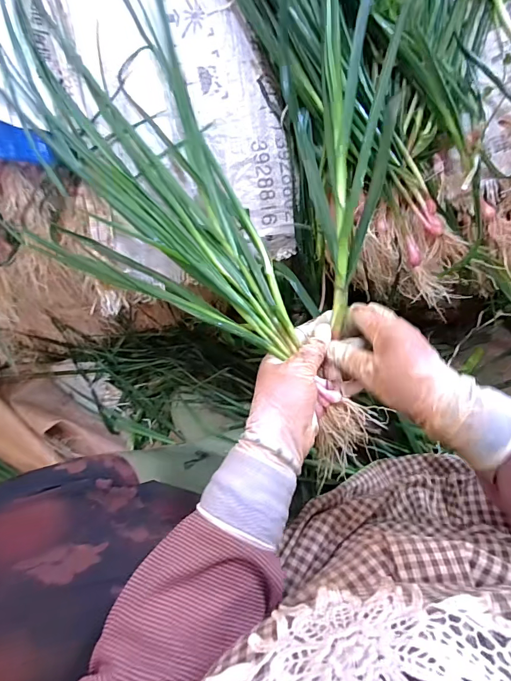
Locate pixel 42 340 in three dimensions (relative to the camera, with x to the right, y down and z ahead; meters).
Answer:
(-0.334, 0.000, 0.651)

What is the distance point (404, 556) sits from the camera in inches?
10.70

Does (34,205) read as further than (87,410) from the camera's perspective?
No

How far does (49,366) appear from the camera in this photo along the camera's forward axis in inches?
26.96

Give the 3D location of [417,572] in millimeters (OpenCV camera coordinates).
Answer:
(106, 151, 264)

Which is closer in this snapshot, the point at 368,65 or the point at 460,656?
the point at 460,656

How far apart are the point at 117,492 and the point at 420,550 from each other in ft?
0.75

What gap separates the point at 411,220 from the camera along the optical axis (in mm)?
422

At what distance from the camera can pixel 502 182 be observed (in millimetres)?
402

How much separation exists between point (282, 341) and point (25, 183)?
0.30m

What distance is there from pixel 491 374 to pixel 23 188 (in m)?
0.64

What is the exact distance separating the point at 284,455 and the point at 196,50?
0.42 meters

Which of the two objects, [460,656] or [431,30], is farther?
[431,30]

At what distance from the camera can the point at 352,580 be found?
27.1 cm

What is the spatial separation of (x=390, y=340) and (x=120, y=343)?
1.532ft

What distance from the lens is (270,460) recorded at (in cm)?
29.8

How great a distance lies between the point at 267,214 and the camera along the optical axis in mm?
443

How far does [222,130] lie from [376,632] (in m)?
0.45

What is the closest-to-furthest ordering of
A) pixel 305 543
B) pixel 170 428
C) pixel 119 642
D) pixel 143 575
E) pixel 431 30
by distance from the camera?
pixel 119 642
pixel 143 575
pixel 305 543
pixel 431 30
pixel 170 428

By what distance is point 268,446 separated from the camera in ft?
0.98

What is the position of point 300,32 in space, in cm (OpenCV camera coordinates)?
(4.4, -29.7, 38.1)

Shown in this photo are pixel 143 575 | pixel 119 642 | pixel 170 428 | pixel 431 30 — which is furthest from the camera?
pixel 170 428

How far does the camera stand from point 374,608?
202 mm
